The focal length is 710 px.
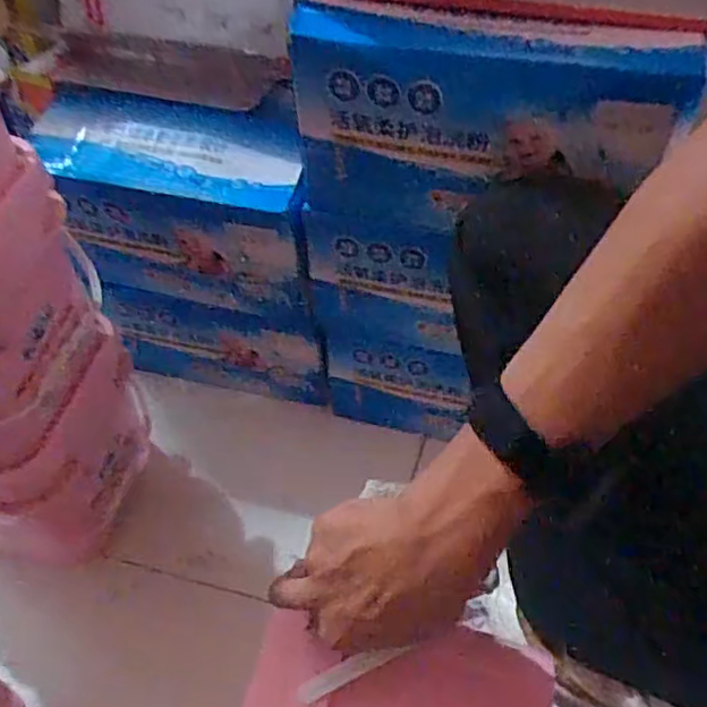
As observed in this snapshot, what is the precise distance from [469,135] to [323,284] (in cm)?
22.9

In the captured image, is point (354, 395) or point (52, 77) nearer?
point (52, 77)

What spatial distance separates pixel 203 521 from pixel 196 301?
23.7 centimetres

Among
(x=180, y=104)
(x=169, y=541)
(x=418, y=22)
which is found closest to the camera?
(x=418, y=22)

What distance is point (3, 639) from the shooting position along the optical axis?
68.4cm

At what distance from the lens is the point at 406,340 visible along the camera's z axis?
0.710 m

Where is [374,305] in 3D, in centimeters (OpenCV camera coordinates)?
(2.0, -4.7, 68.3)

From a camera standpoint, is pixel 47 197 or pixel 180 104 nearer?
pixel 47 197

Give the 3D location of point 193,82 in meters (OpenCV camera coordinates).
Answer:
(-0.148, -0.250, 0.651)

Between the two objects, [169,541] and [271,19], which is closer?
[271,19]

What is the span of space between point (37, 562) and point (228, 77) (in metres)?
0.512

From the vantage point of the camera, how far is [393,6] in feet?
1.671

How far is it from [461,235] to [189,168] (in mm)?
259

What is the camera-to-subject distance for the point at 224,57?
24.65 inches

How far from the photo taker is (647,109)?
46.1 centimetres

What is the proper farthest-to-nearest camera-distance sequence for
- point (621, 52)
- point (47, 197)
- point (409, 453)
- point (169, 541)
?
point (409, 453) → point (169, 541) → point (47, 197) → point (621, 52)

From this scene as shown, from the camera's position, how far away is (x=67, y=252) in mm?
617

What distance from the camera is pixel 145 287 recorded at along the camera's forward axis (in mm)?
774

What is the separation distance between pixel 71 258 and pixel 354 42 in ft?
1.030

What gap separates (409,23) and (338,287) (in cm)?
25.3

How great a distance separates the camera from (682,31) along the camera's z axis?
462mm

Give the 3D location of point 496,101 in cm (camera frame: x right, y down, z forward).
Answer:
(9.8, -17.2, 48.2)

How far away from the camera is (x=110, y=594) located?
71.8 centimetres
